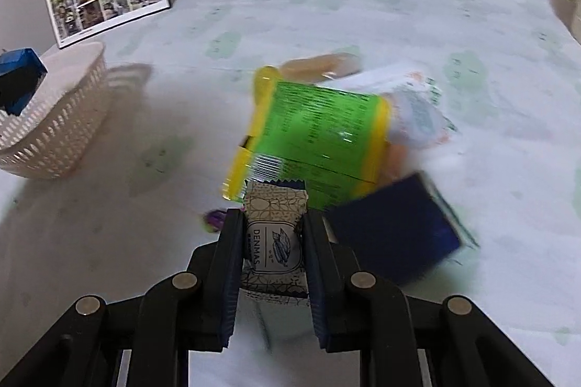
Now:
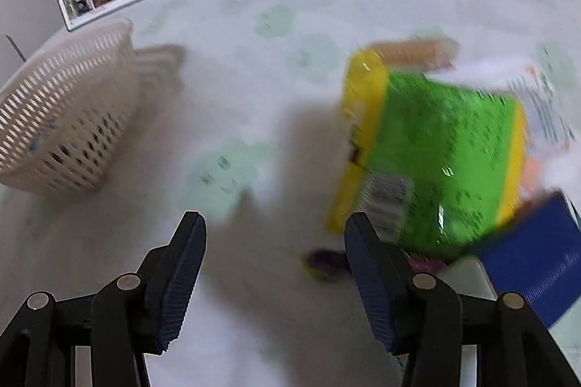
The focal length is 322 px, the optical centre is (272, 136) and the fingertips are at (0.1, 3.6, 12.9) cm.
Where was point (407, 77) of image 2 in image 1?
[290, 84]
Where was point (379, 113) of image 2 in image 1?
[266, 111]
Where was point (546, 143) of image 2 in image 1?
[419, 134]
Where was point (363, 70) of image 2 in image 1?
[263, 81]
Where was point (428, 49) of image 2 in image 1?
[328, 63]
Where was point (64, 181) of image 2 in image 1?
[45, 166]
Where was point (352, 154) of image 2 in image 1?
[244, 141]
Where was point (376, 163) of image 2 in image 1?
[259, 148]
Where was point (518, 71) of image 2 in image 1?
[404, 76]
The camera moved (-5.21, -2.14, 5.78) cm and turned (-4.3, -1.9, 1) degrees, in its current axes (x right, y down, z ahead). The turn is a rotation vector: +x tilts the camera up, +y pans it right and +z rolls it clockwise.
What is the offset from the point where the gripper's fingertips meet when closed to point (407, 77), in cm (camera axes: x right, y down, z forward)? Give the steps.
Same point in image 1: (290, 84)
Lens distortion: too large to triangulate
Depth by eye ≈ 15.3 cm
Right of the camera ≈ 7.0 cm
Down from the camera ≈ -3.0 cm
From the fingertips = (right, down, depth) − fingertips = (7.0, -3.0, 15.3) − (0.1, 3.6, 12.9) = (6.9, -6.6, 2.4) cm
Between the fingers? no
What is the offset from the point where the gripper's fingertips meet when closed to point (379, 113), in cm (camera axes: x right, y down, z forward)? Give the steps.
Same point in image 1: (266, 111)
Lens distortion: small
Corrected for the turn = (266, 111) rotated by (4.3, 1.9, -1) degrees = (276, 87)
Parallax in x = 276 − 379 = -103 px
Pixels from centre = 276 − 272 = 4 px
Depth = (focal length × move right − pixels from centre × move ahead) ÷ parallax = (322 × (-5.21) − 4 × 5.78) ÷ (-103) = (-1677.62 − 23.12) ÷ (-103) = -1700.74 ÷ (-103) = 16.5 cm
Right of the camera ≈ 5.7 cm
Down from the camera ≈ -1.2 cm
From the fingertips = (right, down, depth) − fingertips = (5.7, -1.2, 16.5) − (0.1, 3.6, 12.9) = (5.6, -4.8, 3.6) cm
Between the fingers? no
